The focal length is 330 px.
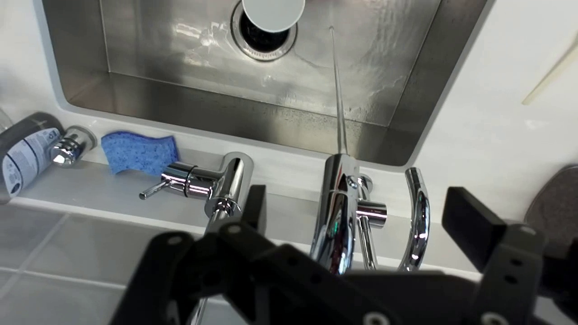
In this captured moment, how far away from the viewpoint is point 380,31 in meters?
0.59

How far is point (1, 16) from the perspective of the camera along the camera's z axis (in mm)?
426

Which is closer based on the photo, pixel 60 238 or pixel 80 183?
pixel 60 238

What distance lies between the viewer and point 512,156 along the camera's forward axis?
0.53 m

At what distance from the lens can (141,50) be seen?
2.071ft

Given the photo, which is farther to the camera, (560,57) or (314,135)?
(314,135)

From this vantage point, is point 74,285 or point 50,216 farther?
point 50,216

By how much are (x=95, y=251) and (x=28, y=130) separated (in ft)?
0.65

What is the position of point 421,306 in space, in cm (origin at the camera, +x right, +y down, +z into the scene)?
(3.3, 3.6, 8.3)

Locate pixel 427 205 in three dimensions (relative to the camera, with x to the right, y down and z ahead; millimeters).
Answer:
(142, 44, 346)

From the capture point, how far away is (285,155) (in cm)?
54.2

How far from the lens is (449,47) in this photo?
0.50 meters

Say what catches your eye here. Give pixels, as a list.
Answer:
- tap faucet [337,205]

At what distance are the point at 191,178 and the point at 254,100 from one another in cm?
26.0

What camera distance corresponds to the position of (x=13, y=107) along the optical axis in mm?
506

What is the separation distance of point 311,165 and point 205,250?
444 mm

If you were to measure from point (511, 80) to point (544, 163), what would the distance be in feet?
0.56

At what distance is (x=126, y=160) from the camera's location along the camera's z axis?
1.741 feet
